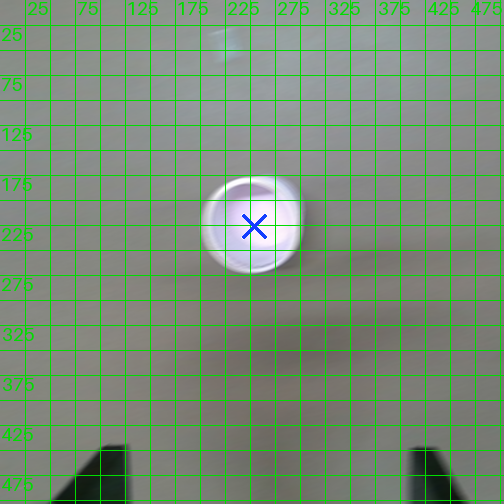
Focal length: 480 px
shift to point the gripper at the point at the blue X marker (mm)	43 left, then 86 up
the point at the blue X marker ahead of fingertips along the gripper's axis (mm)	384
